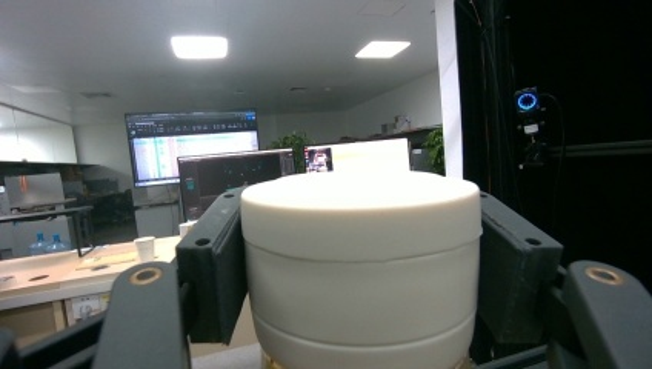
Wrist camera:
| the spot at [474, 31] depth (from camera) | 113.7 cm |
| closer: the spot at [159, 131] or the spot at [96, 168] | the spot at [159, 131] |
| distance from the spot at [429, 222] to the spot at [252, 129] | 483.5 cm |
| nearer of the spot at [429, 222] and the spot at [558, 234] | the spot at [429, 222] |
| deeper of the lid near [362, 254] and the spot at [94, 272] | the spot at [94, 272] |
